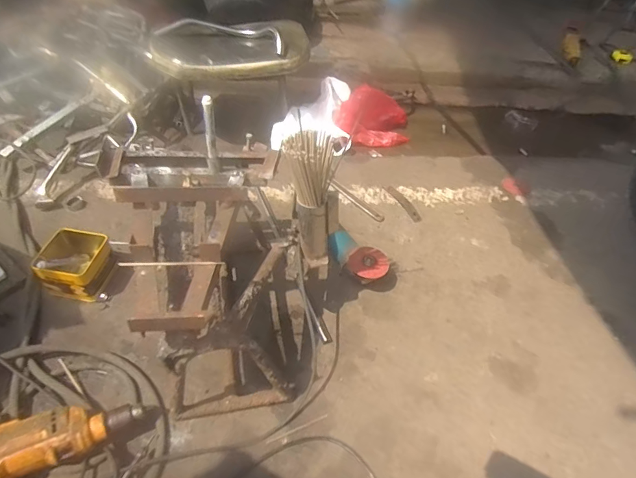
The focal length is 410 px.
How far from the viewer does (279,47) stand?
1.188m

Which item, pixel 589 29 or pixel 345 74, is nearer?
pixel 345 74

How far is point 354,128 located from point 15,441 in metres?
1.182

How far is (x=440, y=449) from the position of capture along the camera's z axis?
29.30 inches

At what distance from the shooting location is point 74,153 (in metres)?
1.075

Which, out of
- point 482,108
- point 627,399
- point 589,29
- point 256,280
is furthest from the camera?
point 589,29

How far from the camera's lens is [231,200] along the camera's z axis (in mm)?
644

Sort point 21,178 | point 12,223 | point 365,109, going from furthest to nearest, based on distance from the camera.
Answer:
point 365,109
point 21,178
point 12,223

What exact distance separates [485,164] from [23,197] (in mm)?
1329

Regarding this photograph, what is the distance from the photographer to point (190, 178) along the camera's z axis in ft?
2.268

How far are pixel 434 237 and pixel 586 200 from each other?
0.527m

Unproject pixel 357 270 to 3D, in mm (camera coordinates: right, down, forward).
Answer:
(87, 70, 914)

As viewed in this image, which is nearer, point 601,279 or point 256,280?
point 256,280

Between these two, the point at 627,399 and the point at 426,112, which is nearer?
the point at 627,399

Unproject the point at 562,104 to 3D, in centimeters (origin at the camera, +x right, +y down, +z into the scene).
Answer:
(100.7, -55.5, 170.6)

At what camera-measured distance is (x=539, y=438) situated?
778mm

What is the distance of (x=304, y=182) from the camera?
0.627 m

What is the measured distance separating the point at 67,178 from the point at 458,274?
3.414 feet

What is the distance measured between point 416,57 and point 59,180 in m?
1.356

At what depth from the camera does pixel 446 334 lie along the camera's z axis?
0.903 meters

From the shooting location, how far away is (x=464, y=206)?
118.7 cm

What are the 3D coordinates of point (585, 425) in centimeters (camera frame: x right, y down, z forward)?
(51.7, 36.0, 80.0)

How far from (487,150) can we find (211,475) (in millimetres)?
1284
